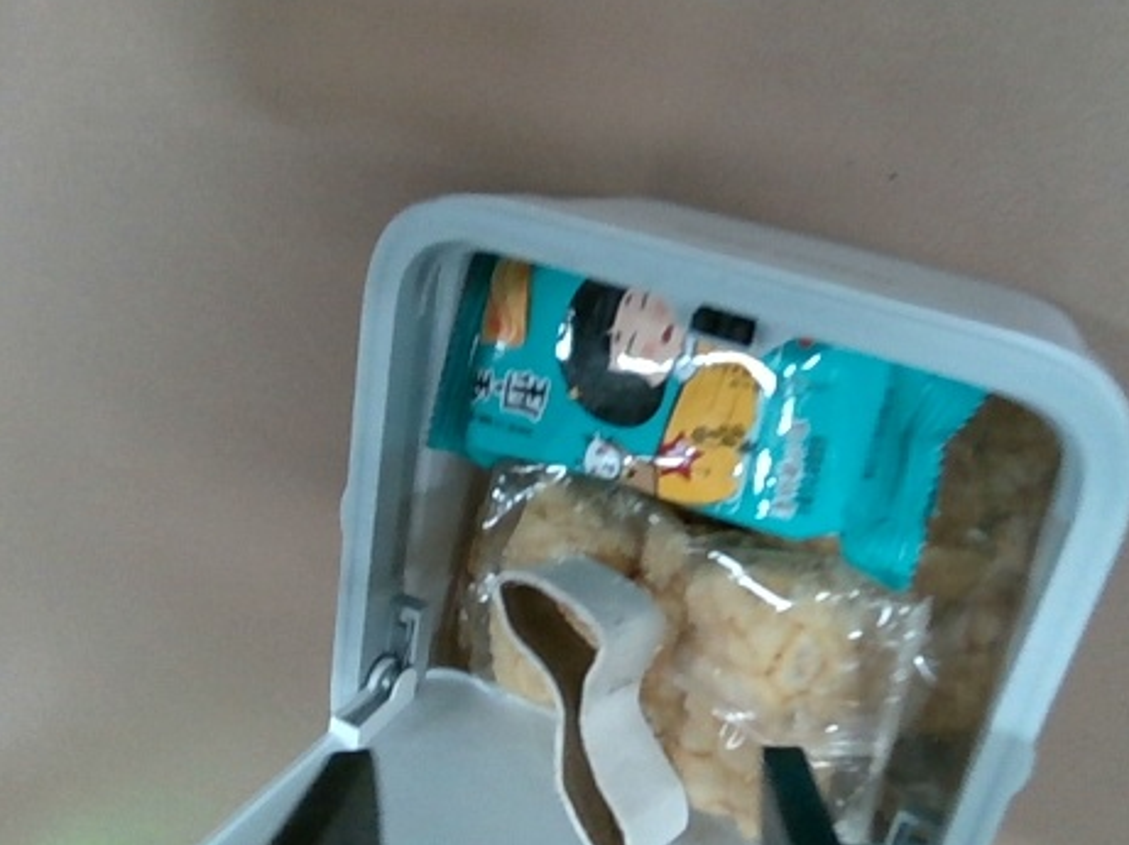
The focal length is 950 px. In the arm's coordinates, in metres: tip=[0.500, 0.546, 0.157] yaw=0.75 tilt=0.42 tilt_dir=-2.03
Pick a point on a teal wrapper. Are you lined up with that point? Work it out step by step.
Teal wrapper: pixel (784, 437)
Spot straight below the gripper: (677, 647)
Error right in the image ≈ 0.024 m
Error up in the image ≈ 0.053 m
Image right, in the arm's axes = (cos(yaw), sin(yaw)) = (cos(0.75), sin(0.75)) = (0.732, 0.682)
Image up, in the arm's axes = (-sin(yaw), cos(yaw)) = (-0.682, 0.732)
Move = error right × image right + error up × image up = 0.024 × (0.732, 0.682) + 0.053 × (-0.682, 0.732) = (-0.019, 0.055) m
Target = tip + move = (0.500, 0.546) + (-0.019, 0.055) = (0.481, 0.601) m
Distance to move = √((-0.019)² + 0.055²) = 0.058 m
Lined up (within 0.02 m)? 0.058 ≥ 0.02, so no
